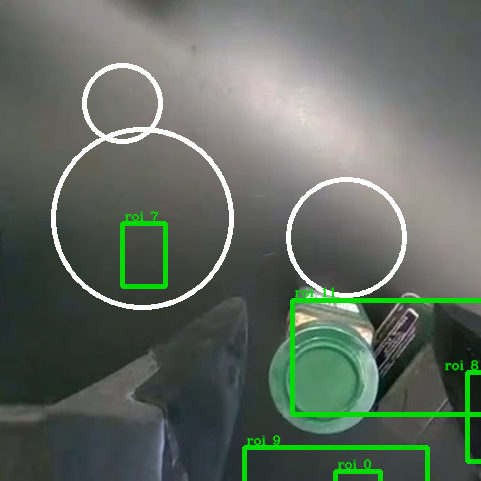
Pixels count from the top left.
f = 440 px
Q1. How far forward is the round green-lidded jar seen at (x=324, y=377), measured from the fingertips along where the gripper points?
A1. 46mm

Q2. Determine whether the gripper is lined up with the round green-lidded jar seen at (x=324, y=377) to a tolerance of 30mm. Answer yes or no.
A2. no

